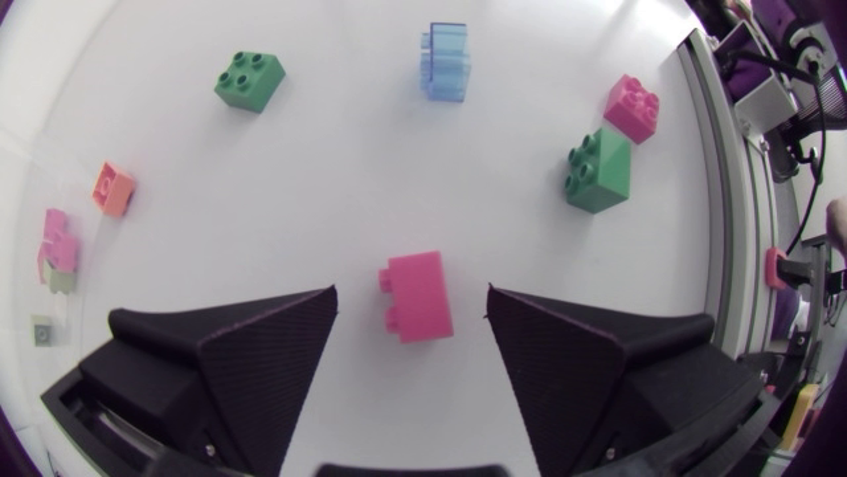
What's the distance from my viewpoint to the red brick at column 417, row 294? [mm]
103mm

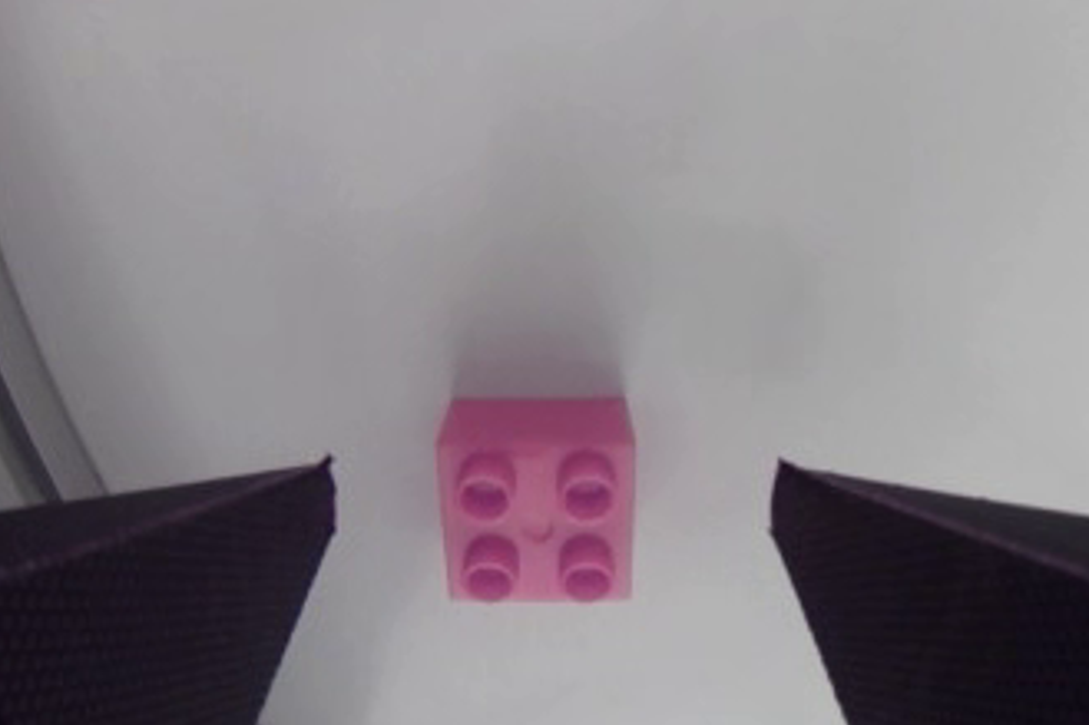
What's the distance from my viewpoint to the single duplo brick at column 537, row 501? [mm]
116mm

